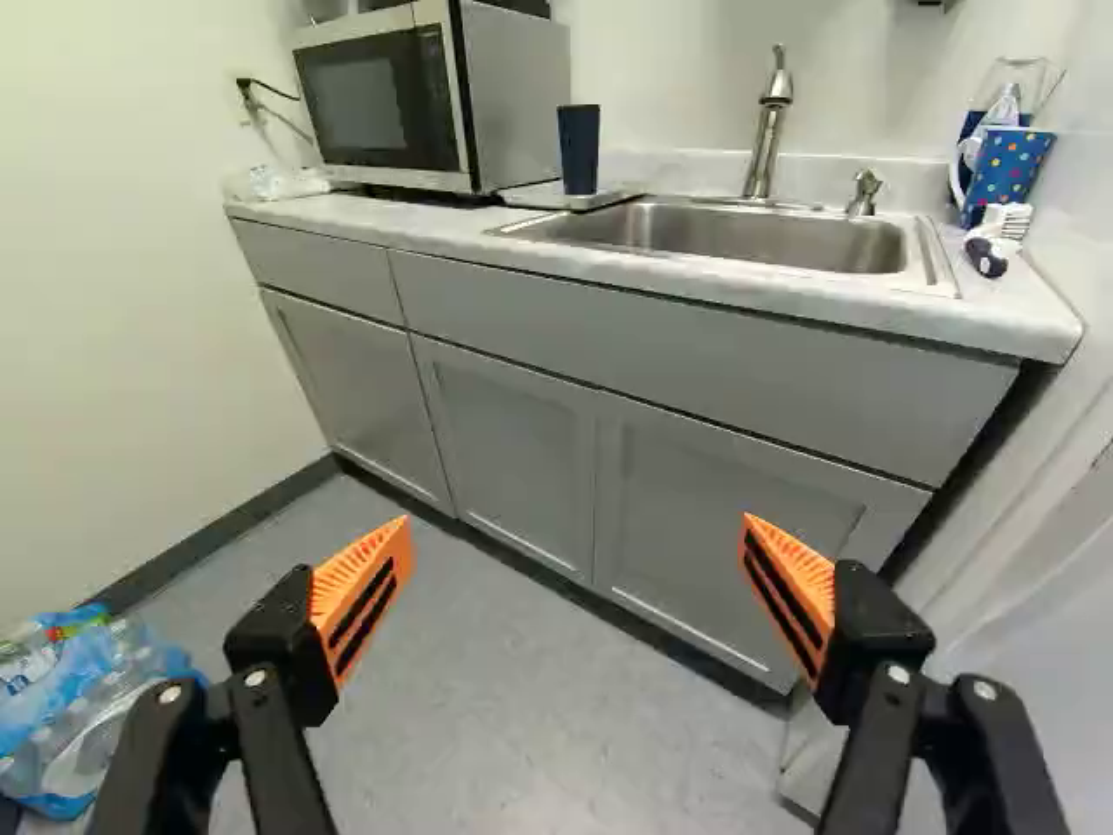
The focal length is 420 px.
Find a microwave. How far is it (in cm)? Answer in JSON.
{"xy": [430, 94], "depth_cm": 76.3}
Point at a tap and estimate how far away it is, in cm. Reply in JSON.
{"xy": [774, 100], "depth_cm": 65.9}
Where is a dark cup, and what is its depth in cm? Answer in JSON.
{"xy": [578, 120], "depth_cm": 81.0}
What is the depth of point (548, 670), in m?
0.963
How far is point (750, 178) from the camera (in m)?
0.829
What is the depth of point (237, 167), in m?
0.990
